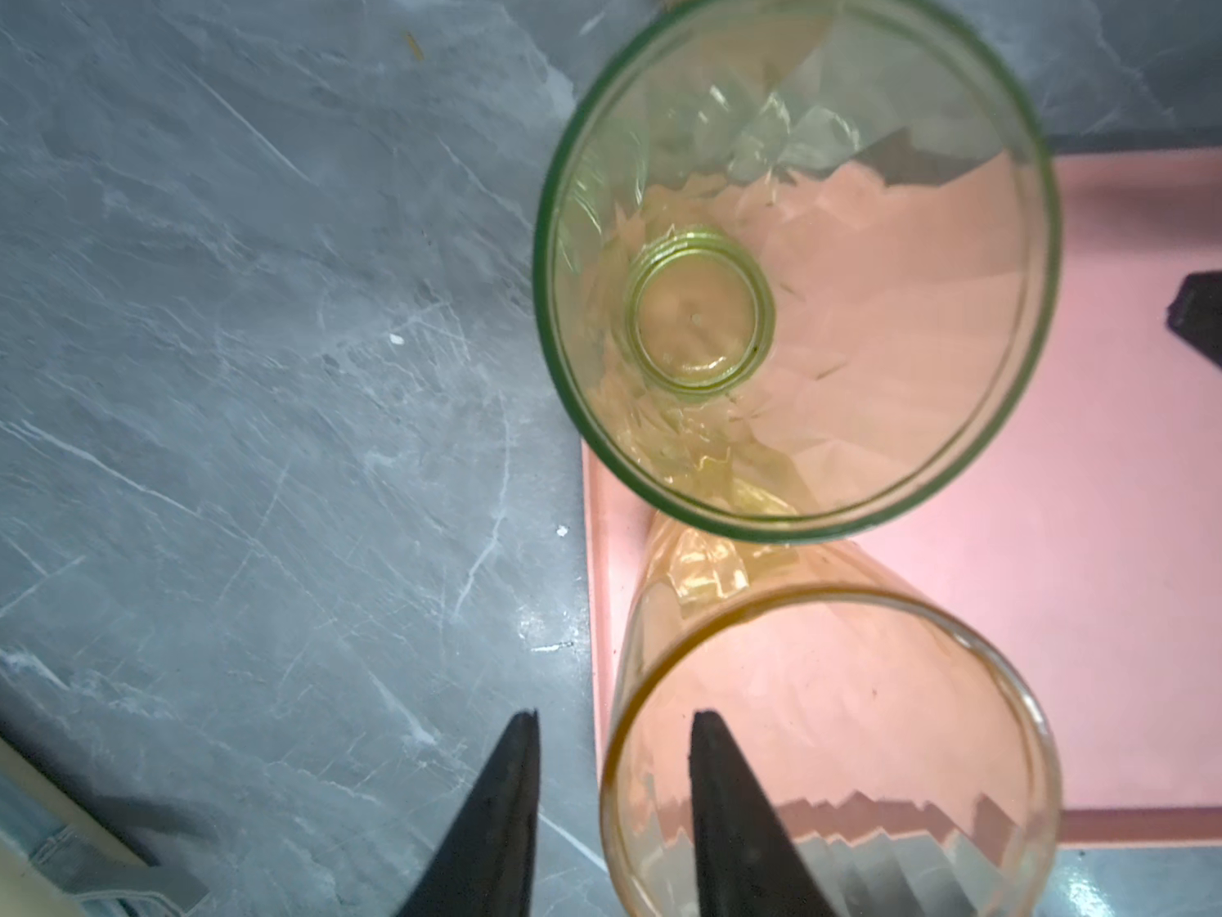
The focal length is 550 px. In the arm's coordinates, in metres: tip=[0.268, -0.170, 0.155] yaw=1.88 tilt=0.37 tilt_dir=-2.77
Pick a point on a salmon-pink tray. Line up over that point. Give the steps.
Salmon-pink tray: pixel (1202, 595)
Going straight down, the gripper lands at: (613, 730)
Offset right in the image: about 0.249 m
Offset up in the image: about -0.029 m (measured in the arm's xy plane; from this camera angle, the point appears above the landing spot)
Image right, in the arm's axes = (cos(yaw), sin(yaw)) = (cos(1.88), sin(1.88)) = (-0.304, 0.953)
Image up, in the arm's axes = (-sin(yaw), cos(yaw)) = (-0.953, -0.304)
Move = offset right * image right + offset up * image up = 0.249 * (-0.304, 0.953) + (-0.029) * (-0.953, -0.304) = (-0.048, 0.246) m
Goal = tip + move = (0.268, -0.170) + (-0.048, 0.246) = (0.220, 0.076) m
Distance to move = sqrt((-0.048)^2 + 0.246^2) = 0.251 m
Lined up to begin with (within 0.02 m)? 0.251 >= 0.02, so no
